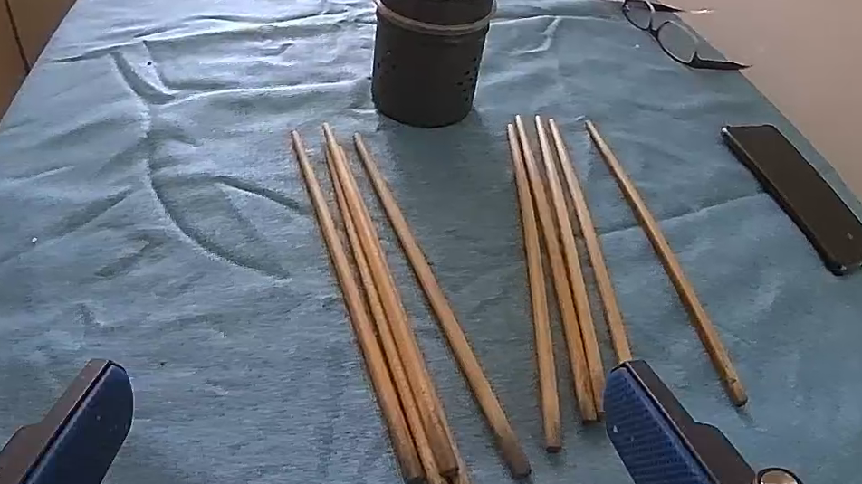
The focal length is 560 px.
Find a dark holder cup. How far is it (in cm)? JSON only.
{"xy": [436, 2], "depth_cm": 31.3}
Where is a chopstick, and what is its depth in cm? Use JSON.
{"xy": [733, 385], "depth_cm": 22.5}
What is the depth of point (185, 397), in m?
0.227
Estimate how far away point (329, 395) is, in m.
0.234
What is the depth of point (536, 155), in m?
0.363
